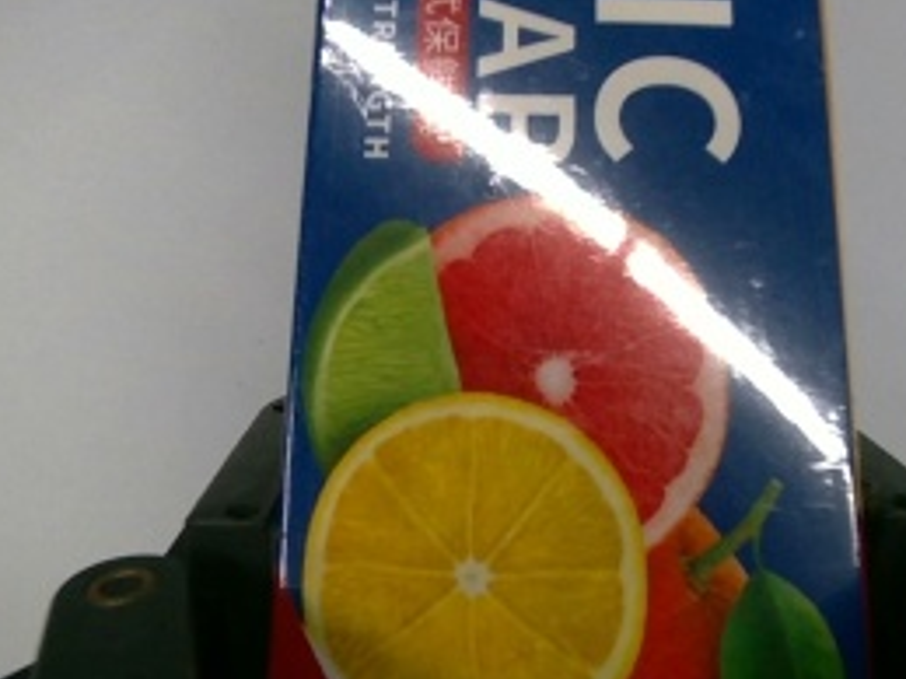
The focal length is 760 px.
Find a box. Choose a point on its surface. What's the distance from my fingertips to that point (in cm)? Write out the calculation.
Where the fingertips would meet: pixel (527, 425), depth ≈ 11.2 cm
Box: pixel (568, 628), depth ≈ 6.8 cm
Ahead = object depth − fingertip depth = 6.8 − 11.2 = -4.4 cm
Right of the fingertips ≈ 0.0 cm
Down from the fingertips ≈ 1.6 cm
Distance = √(ahead² + right² + down²) = √((-4.4)² + 0.0² + 1.6²) = 4.7 cm
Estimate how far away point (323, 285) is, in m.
0.077
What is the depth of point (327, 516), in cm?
7.1
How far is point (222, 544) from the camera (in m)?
0.071
